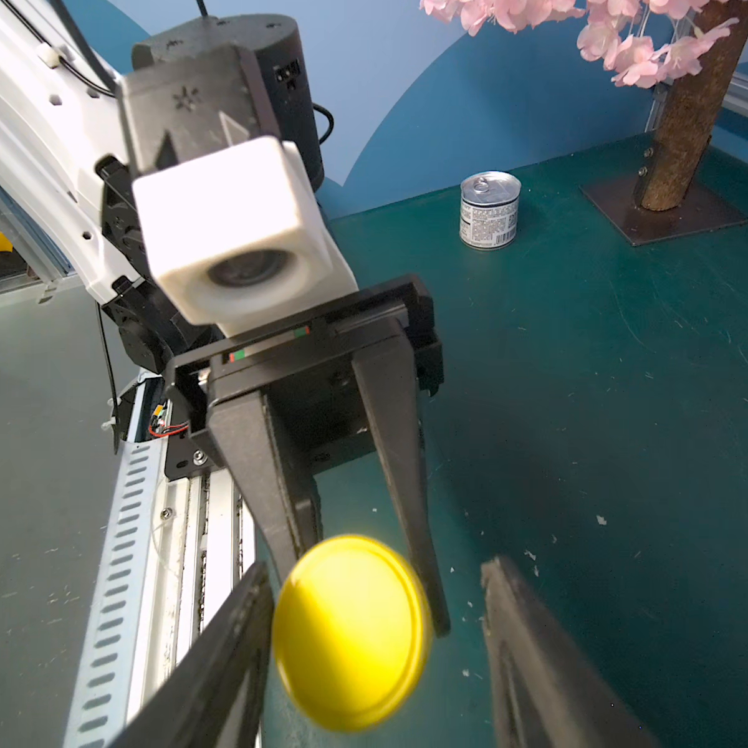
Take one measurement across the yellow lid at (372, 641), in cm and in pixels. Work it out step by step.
Actual size ≈ 3.2 cm
Edges: (275, 609), (427, 660)
Apparent size = √((427 − 275)² + (660 − 609)²) = 160 px
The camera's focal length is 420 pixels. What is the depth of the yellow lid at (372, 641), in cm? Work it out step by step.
Distance from the camera = focal length × actual size ÷ apparent size = 420 × 3.2 ÷ 160 = 8.4 cm
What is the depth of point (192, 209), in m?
0.081
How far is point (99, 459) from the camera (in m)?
0.422
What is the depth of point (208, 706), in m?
0.063
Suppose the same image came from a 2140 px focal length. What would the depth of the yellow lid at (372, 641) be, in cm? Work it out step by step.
Distance from the camera = focal length × actual size ÷ apparent size = 2140 × 3.2 ÷ 160 = 42.8 cm
